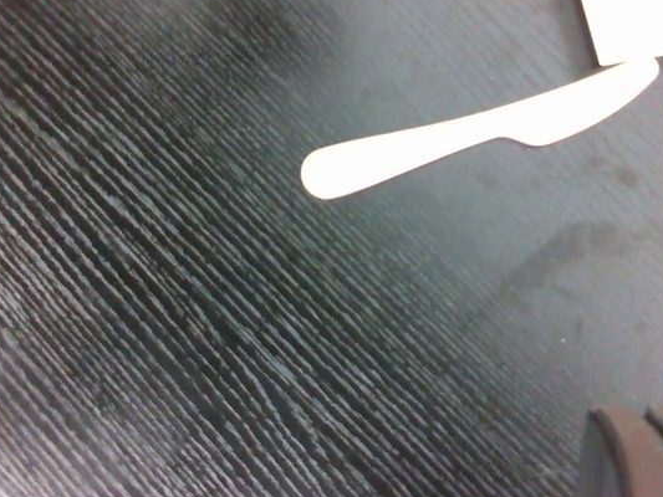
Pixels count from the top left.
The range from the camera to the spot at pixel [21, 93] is 0.34 m.
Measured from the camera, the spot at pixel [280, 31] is 0.36 m away.
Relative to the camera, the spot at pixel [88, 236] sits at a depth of 0.33 m.
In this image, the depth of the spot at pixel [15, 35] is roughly 0.34 m.
